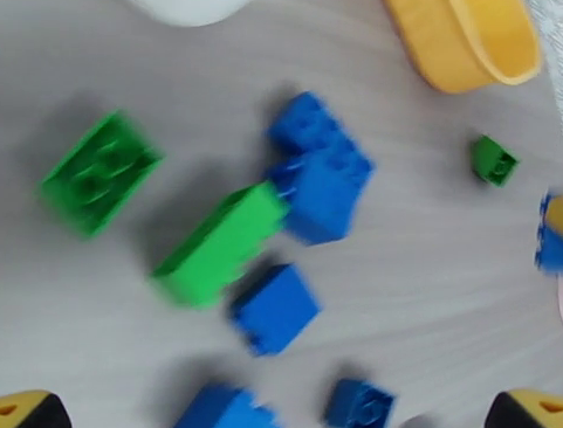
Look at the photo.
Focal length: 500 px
Between the surface at (436, 386) and the surface at (355, 168), the one more in the foreground is the surface at (355, 168).
Between the surface at (421, 85) and the surface at (105, 276), the one more in the foreground is the surface at (105, 276).
Between the surface at (500, 353) and the surface at (179, 326), the one more in the foreground is the surface at (179, 326).
From where the picture was taken, the surface at (190, 244) is about two hundred nineteen millimetres away.
Measured in 3D, the distance from the surface at (190, 244) to the surface at (500, 353) is three hundred twenty-six millimetres.
distance from the surface at (436, 386) to the surface at (421, 85) is roughly two hundred forty-three millimetres
